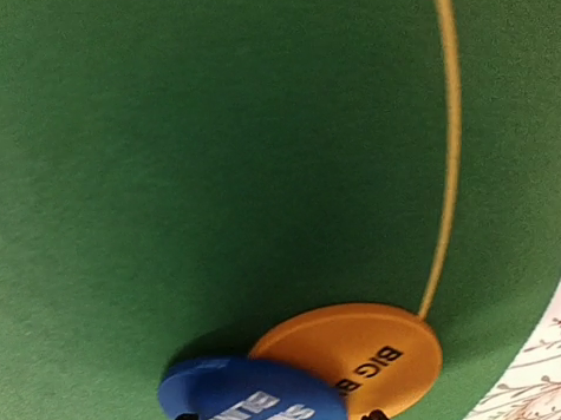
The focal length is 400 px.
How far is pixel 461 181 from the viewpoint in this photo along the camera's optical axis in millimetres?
67

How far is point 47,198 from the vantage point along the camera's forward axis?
0.219ft

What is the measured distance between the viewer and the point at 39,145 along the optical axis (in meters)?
0.062

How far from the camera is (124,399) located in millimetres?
99

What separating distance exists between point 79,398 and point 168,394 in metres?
0.033

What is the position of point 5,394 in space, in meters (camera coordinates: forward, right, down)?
(0.101, -0.091, 0.060)

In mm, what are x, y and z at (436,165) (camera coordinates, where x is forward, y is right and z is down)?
(66, 27, -8)

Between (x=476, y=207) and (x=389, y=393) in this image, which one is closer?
(x=476, y=207)

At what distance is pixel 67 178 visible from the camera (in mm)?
65

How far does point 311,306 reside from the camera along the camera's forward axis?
81 millimetres

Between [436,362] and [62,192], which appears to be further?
[436,362]

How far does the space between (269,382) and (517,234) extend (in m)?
0.062

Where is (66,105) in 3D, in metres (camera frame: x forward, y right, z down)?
(0.058, -0.035, -0.017)

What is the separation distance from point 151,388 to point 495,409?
0.114 meters

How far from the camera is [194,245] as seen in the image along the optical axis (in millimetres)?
73

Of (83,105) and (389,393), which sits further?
(389,393)

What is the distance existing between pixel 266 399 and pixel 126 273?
0.137 feet

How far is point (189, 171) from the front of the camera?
6.5 cm

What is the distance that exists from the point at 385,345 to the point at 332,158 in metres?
0.045

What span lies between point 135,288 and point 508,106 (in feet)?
0.259

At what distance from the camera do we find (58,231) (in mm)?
71
